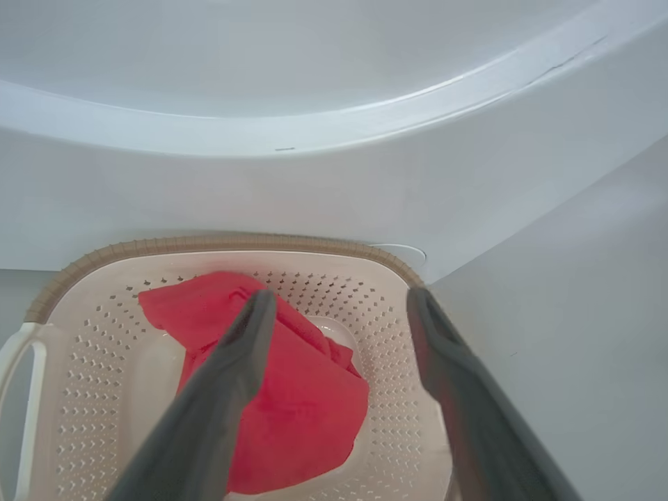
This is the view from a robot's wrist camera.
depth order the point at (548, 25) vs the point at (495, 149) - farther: point at (495, 149)
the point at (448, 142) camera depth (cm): 18
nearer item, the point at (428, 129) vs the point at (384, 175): point at (428, 129)
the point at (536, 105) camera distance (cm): 16
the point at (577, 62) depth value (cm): 14
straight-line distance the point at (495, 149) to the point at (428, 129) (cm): 5
